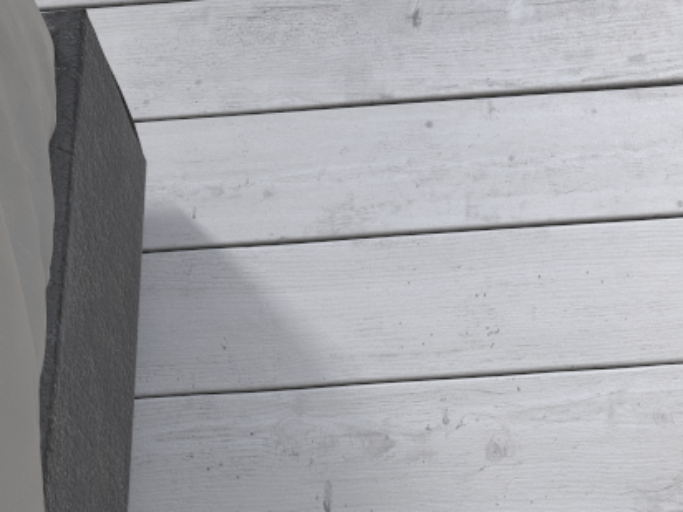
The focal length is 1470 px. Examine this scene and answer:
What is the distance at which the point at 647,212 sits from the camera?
1.58 metres

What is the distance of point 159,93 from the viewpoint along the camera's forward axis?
67.7 inches

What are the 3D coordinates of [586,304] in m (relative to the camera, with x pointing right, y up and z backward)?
(0.26, -0.05, -1.54)

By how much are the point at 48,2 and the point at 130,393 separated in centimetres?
57

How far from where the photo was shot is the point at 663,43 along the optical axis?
5.53 ft

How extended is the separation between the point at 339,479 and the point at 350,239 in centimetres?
28

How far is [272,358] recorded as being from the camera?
5.07ft

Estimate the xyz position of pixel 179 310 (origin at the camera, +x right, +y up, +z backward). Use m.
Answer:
(-0.17, -0.06, -1.58)

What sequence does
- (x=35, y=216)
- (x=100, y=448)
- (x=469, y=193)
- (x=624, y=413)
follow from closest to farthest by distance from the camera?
1. (x=35, y=216)
2. (x=100, y=448)
3. (x=624, y=413)
4. (x=469, y=193)

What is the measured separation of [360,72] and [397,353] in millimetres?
363

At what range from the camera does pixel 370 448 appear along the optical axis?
149 centimetres

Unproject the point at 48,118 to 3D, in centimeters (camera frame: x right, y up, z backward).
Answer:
(-25, 12, -128)

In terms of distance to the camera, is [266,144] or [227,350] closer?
[227,350]

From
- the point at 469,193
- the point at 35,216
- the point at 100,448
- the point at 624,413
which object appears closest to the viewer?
the point at 35,216

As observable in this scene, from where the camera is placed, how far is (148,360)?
1.56 m

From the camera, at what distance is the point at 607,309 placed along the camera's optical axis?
5.03ft

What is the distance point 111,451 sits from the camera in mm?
1391

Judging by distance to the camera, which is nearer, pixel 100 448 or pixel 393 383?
pixel 100 448

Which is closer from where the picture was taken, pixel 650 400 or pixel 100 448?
pixel 100 448

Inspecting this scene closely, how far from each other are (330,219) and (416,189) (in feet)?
0.33

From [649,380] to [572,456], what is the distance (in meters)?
0.11

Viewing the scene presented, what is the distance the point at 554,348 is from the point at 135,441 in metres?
0.44

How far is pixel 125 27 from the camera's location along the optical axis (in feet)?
5.81
